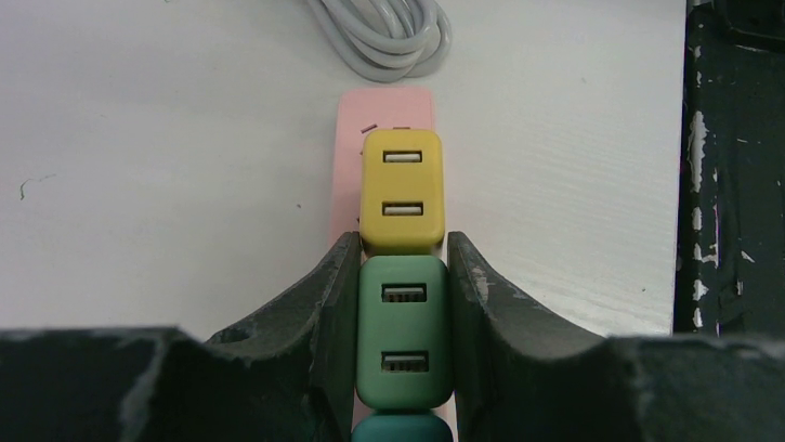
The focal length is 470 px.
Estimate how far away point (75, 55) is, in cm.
26.4
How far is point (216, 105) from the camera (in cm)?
24.7
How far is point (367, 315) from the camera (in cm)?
12.4
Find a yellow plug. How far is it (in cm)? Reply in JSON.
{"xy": [403, 230], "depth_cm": 13.7}
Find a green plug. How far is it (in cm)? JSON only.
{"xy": [403, 312], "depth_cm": 12.5}
